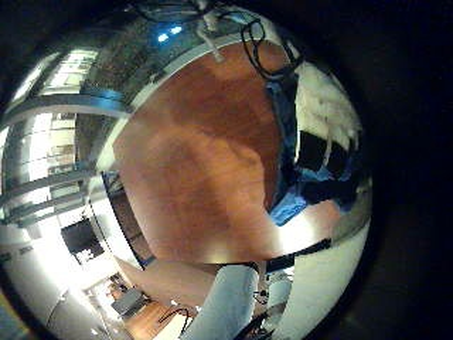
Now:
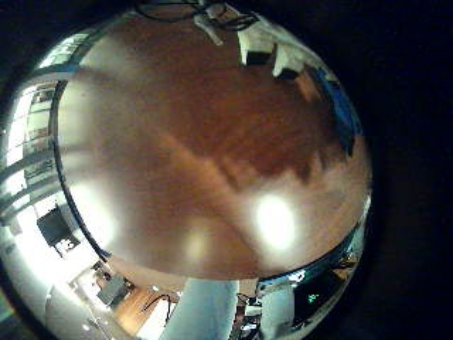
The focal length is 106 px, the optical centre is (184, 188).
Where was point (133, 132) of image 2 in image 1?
[207, 202]
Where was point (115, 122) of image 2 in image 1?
[197, 196]
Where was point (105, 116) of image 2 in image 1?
[190, 191]
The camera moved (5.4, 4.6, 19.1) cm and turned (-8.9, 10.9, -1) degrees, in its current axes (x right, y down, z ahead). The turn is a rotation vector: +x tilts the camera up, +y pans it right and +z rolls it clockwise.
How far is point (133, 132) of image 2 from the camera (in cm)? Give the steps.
Match in image 1: (207, 202)
Lens distortion: too large to triangulate
Depth by eye: about 8.4 cm
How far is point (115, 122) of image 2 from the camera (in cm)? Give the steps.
Match in image 1: (197, 196)
Lens distortion: too large to triangulate
Depth by eye: about 8.7 cm
